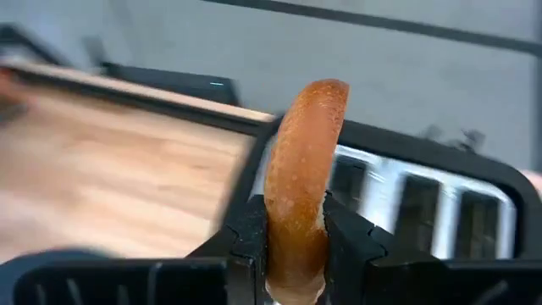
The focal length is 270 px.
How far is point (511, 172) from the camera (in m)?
0.221
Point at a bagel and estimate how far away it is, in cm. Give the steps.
Location: (298, 170)
Edge pixels: (264, 186), (323, 194)
Size in pixels = √((323 − 264)² + (194 − 186)²) = 60 px
Actual size ≈ 2.0 cm
Distance = focal length × actual size ÷ size in pixels = 270 × 2.0 ÷ 60 = 9.0 cm
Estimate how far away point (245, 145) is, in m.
0.419
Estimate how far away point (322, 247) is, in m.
0.088
